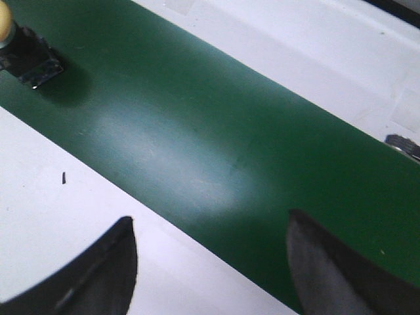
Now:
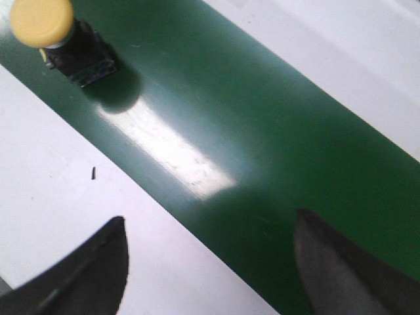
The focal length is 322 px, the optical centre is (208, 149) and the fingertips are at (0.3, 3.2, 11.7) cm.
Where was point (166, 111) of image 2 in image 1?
[119, 106]
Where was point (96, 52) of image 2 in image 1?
[39, 51]
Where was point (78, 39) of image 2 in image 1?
[20, 41]
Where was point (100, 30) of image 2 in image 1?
[45, 36]
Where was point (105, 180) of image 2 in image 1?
[75, 183]
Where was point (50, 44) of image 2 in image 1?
out of view
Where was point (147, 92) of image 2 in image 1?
[97, 89]
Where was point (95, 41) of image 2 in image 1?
[38, 43]
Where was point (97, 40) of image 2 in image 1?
[40, 42]
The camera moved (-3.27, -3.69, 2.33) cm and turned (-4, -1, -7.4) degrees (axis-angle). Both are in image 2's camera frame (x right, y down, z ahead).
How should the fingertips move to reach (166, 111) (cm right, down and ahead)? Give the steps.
Same point in image 1: (119, 106)
Lens distortion: small
Without the rotation = (119, 106) rotated by (4, 1, 7.4) degrees = (132, 72)
Shift in y = 72 - 111 = -39 px
Pixels from centre = 72 - 149 = -77 px
Depth = (focal length * move down - pixels from centre * move ahead) / shift = (322 * (-3.69) - (-77) * 2.33) / (-39) = (-1188.18 - (-179.41)) / (-39) = -1008.77 / (-39) = 25.9 cm
Right of the camera = (x - centre x) * depth / focal length = (166 - 208) * 25.9 / 322 = -3.4 cm
Down from the camera = (y - centre y) * depth / focal length = (111 - 149) * 25.9 / 322 = -3.1 cm
Offset = (right, down, depth) - fingertips = (-3.4, -3.1, 25.9) - (0.3, 3.2, 11.7) = (-3.7, -6.3, 14.2) cm
Would the fingertips close on that exact spot? no
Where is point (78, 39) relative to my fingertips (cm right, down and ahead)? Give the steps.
Same point in image 1: (20, 41)
Lens distortion: small
Without the rotation = (20, 41) rotated by (4, 1, 7.4) degrees = (39, -7)
Shift in y = -7 - 39 = -46 px
Pixels from centre = -7 - 149 = -156 px
Depth = (focal length * move down - pixels from centre * move ahead) / shift = (322 * (-3.69) - (-156) * 2.33) / (-46) = (-1188.18 - (-363.48)) / (-46) = -824.7 / (-46) = 17.9 cm
Right of the camera = (x - centre x) * depth / focal length = (78 - 208) * 17.9 / 322 = -7.2 cm
Down from the camera = (y - centre y) * depth / focal length = (39 - 149) * 17.9 / 322 = -6.1 cm
Offset = (right, down, depth) - fingertips = (-7.2, -6.1, 17.9) - (0.3, 3.2, 11.7) = (-7.5, -9.3, 6.2) cm
Would the fingertips close on that exact spot? no
